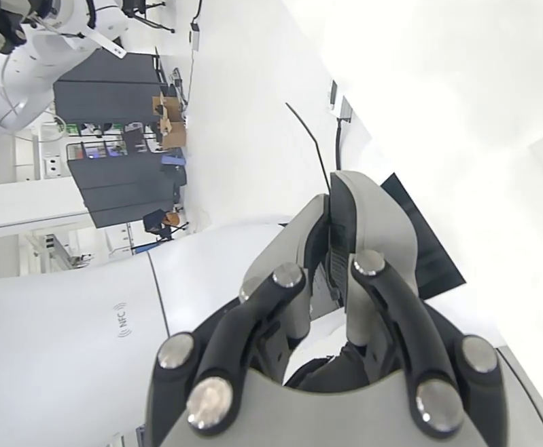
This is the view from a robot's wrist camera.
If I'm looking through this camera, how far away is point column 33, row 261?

582.2 cm.

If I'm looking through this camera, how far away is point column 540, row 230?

20.9 cm.

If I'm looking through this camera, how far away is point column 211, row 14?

272.5 cm.

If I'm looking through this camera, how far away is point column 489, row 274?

26.0 cm.

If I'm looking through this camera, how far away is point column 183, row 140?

478.4 cm.

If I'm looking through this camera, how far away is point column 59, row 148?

548.2 cm.

